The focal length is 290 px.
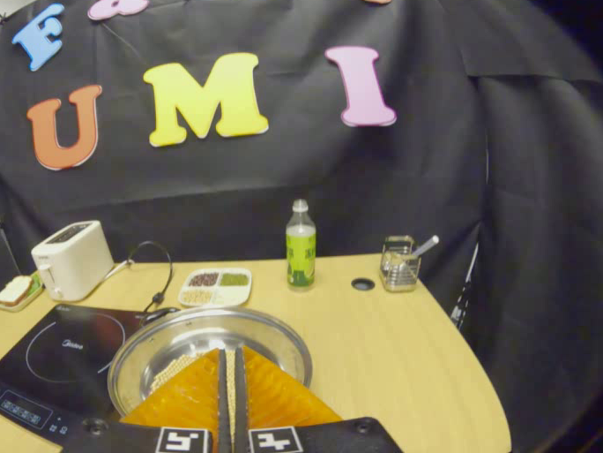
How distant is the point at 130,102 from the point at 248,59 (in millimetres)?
402

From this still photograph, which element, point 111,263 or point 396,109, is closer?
point 111,263

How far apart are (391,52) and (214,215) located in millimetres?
871

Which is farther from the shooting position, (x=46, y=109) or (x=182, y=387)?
(x=46, y=109)

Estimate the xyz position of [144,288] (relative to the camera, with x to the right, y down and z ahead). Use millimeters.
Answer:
(-386, 176, 612)

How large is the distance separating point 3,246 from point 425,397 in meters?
1.343

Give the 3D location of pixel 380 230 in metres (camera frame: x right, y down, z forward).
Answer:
(0.269, 0.014, 0.935)

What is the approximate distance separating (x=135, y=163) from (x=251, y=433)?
0.914 metres

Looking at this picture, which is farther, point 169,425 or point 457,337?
point 457,337

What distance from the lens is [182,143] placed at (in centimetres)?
77.8

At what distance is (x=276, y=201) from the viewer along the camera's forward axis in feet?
2.857

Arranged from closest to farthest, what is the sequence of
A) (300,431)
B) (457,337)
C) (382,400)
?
(300,431)
(382,400)
(457,337)

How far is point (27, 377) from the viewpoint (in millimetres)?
207

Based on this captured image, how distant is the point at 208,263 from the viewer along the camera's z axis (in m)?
0.757

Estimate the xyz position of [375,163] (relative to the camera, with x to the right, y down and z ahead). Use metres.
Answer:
(0.244, -0.221, 0.862)

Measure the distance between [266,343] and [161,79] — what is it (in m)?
0.878

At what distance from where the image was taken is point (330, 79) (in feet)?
2.528

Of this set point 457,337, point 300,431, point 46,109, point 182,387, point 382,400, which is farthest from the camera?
point 46,109

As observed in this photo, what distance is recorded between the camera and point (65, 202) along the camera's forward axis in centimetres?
71.9

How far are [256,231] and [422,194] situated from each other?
1.910 ft

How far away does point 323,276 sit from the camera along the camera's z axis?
0.698m

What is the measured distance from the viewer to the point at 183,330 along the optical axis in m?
0.397

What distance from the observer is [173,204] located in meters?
0.828
